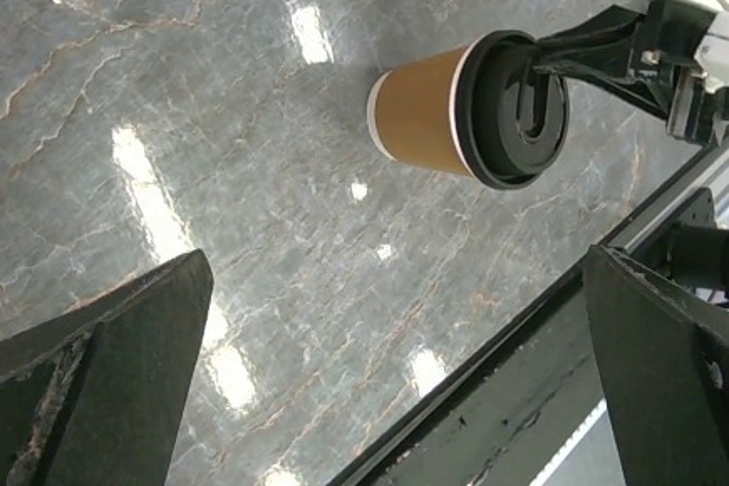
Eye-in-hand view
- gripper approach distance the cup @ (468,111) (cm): 16
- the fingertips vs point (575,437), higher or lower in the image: higher
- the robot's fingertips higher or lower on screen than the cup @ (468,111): lower
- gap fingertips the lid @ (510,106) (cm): 21
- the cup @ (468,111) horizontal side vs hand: right
